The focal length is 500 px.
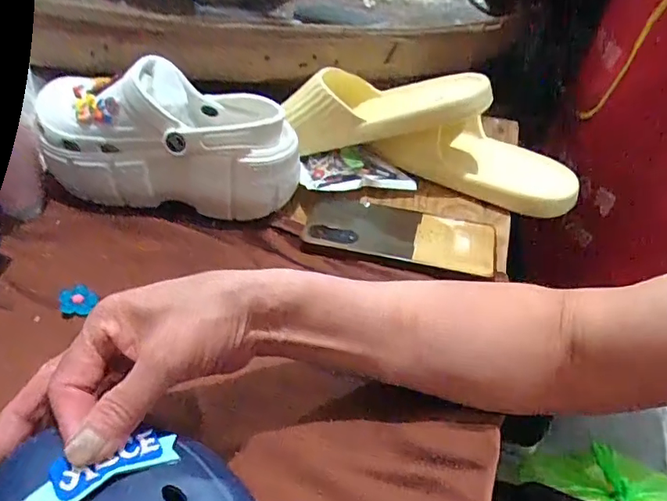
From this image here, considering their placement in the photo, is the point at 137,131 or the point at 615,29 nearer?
the point at 137,131

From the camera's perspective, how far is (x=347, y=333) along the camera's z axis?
285 mm

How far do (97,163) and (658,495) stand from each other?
85.8 centimetres

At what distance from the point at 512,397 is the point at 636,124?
45.7 cm

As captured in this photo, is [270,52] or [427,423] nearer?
[427,423]

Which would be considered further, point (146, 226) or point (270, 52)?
point (270, 52)

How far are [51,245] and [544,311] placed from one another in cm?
38.7

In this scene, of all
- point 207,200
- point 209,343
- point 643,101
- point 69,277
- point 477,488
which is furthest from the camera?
point 643,101

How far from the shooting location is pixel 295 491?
0.279 meters

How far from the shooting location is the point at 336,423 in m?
0.312

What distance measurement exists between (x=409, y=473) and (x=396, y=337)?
0.262ft

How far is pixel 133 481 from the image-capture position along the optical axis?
227 millimetres

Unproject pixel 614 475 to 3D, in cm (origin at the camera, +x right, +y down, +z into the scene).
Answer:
(40.6, 32.5, 72.3)

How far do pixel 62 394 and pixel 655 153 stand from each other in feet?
2.218

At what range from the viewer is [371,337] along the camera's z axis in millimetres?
289

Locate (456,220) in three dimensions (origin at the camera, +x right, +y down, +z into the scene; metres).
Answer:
(0.113, -0.028, 0.459)

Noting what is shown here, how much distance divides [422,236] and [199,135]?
0.203 m

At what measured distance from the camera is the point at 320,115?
477mm

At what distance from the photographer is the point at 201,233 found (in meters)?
0.436

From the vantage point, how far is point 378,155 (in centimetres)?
49.6

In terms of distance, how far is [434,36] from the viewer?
1.810ft

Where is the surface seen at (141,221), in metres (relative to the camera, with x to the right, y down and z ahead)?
(-0.169, -0.025, 0.439)

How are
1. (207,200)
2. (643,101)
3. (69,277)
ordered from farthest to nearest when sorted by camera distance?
1. (643,101)
2. (207,200)
3. (69,277)
